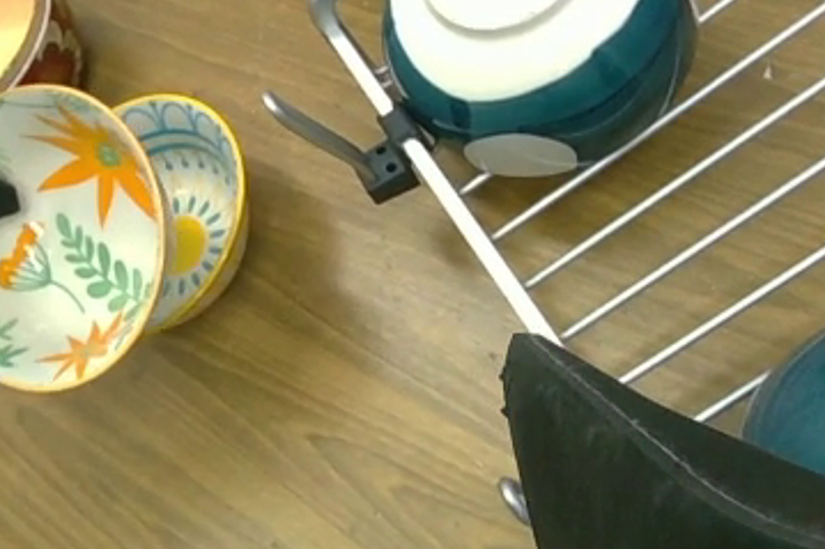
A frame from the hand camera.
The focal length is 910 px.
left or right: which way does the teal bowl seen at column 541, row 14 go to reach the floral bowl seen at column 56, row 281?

left

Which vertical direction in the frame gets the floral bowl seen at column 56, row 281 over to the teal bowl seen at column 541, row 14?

up

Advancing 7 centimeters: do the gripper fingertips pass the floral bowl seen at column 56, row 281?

no

